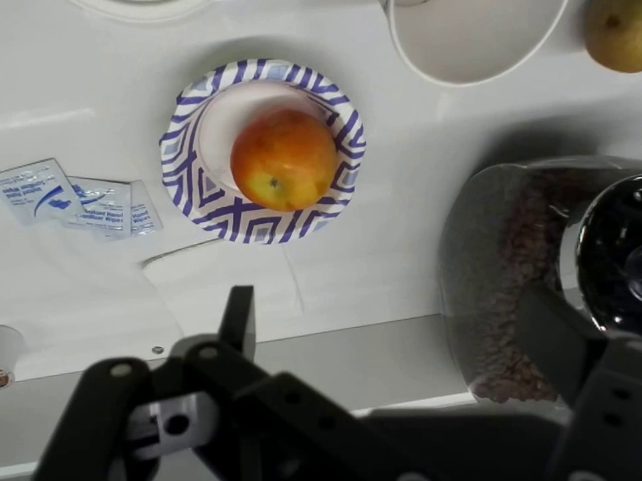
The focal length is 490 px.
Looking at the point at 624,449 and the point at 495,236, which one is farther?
the point at 495,236

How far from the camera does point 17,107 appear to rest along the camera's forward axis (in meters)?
0.335

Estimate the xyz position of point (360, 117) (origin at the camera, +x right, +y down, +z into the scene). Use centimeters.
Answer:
(3.0, -9.6, 38.3)

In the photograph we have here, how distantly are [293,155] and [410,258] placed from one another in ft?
0.680

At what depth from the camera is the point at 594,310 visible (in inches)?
12.33

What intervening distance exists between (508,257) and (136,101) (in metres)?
0.296

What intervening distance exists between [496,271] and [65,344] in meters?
0.424

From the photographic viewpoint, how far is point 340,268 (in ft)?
1.587

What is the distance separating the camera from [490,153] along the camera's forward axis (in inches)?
16.73

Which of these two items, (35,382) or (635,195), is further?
(35,382)

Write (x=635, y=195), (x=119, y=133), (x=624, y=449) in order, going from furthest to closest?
(x=119, y=133) → (x=635, y=195) → (x=624, y=449)

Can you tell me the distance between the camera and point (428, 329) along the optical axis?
53.5 cm

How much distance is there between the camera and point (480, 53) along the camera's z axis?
0.261m

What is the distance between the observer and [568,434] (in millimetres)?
81

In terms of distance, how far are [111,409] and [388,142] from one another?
0.342 metres

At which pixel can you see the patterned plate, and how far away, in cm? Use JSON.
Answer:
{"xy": [176, 157], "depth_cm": 34.4}

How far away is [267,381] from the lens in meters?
0.097

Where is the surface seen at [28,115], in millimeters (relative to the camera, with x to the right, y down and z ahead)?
(-208, -89, 340)
